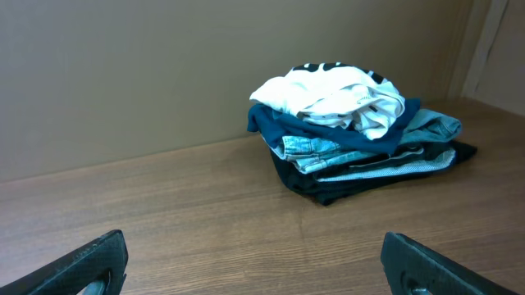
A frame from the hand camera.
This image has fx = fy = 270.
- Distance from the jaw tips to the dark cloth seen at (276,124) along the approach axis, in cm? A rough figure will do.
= 33
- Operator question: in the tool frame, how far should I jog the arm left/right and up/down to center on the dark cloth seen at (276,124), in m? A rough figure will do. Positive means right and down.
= [0.02, 0.07]
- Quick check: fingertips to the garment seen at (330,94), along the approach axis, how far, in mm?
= 330
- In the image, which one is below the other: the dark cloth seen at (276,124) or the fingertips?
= the fingertips
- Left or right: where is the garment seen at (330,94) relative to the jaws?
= right
